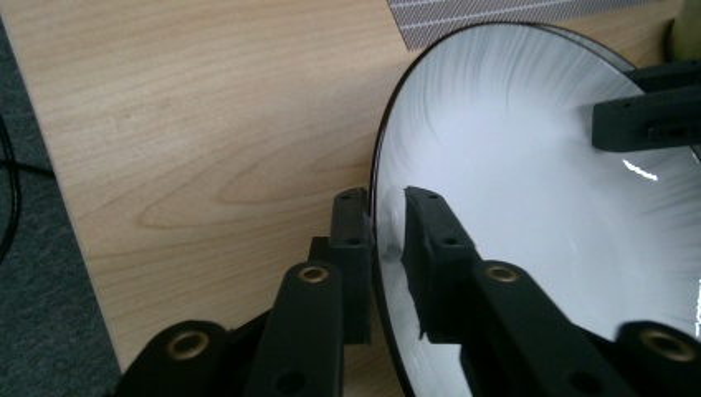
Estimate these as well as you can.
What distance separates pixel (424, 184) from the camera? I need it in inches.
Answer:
~5.7 in
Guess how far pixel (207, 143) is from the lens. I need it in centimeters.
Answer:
~14.2 cm
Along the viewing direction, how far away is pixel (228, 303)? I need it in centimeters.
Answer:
~13.2 cm
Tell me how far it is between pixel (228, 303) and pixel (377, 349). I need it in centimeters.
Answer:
~6.1 cm
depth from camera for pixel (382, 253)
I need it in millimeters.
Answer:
~106 mm
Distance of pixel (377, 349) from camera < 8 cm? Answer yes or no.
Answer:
no
